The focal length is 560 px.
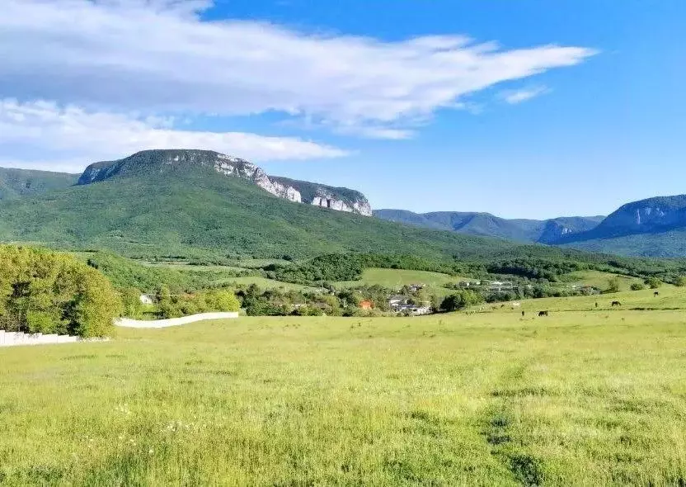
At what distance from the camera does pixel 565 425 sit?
1362 cm

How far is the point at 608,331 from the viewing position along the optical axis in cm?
4306

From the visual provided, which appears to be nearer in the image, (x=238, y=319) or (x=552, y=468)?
(x=552, y=468)

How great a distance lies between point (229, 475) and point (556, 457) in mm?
6332

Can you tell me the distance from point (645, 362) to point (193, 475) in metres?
21.8

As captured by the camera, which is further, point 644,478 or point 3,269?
point 3,269

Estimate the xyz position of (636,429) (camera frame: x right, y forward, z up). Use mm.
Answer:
(6908, 13172, -4382)

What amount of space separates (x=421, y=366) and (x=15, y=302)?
2285 inches

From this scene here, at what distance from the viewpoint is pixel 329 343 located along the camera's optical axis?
43.0 m

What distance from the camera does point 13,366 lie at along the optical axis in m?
28.7

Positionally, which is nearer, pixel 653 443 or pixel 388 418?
pixel 653 443

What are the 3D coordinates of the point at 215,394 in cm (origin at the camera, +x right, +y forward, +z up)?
(-430, 1888, -511)

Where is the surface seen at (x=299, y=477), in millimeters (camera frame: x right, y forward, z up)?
(-781, 10086, -4218)

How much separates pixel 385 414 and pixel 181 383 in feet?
33.7

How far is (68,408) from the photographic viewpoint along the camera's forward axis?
1672 centimetres

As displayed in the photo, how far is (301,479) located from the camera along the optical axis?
9.98 m

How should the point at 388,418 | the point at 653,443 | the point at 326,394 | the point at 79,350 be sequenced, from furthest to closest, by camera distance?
the point at 79,350, the point at 326,394, the point at 388,418, the point at 653,443

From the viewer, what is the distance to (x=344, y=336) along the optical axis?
53562mm

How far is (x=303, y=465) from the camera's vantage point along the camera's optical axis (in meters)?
10.8

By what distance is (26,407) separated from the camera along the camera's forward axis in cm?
1719

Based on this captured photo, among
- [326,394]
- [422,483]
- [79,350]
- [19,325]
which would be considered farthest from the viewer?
[19,325]

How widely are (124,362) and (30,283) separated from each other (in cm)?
4553

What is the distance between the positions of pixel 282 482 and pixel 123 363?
22975 millimetres
